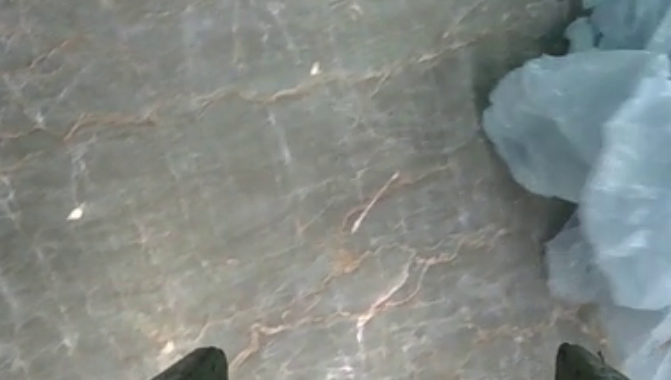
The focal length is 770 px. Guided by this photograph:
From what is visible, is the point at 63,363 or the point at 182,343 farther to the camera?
the point at 182,343

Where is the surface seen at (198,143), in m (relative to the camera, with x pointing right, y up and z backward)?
(-0.049, 0.016, -0.289)

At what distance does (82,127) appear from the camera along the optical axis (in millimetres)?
269

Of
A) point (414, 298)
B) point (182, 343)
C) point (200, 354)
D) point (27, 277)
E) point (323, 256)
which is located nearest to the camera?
point (200, 354)

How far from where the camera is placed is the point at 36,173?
0.262m

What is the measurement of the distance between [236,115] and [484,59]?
0.404 ft

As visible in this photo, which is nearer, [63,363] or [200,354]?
[200,354]

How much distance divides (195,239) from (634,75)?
181 mm

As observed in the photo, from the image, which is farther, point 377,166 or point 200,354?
point 377,166

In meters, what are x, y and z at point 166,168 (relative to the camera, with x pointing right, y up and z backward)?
(-0.060, 0.007, -0.283)

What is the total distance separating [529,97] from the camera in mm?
322

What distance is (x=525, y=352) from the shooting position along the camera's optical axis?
1.218ft

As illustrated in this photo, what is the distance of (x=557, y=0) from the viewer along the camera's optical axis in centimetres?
37.5

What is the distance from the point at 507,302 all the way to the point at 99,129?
0.661 feet

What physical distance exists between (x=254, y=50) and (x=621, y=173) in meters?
0.148

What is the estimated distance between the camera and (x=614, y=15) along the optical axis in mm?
348

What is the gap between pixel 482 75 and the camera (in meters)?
0.352

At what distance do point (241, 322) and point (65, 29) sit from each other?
4.71 inches

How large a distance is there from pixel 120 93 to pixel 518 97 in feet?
0.523

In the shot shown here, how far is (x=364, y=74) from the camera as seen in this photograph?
323 mm

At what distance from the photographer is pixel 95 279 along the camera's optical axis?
10.69 inches

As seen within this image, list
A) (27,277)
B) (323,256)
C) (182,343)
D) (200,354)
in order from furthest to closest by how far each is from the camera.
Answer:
(323,256) > (182,343) > (27,277) > (200,354)

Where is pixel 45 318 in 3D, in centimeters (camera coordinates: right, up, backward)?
(-9.7, -4.4, -26.4)
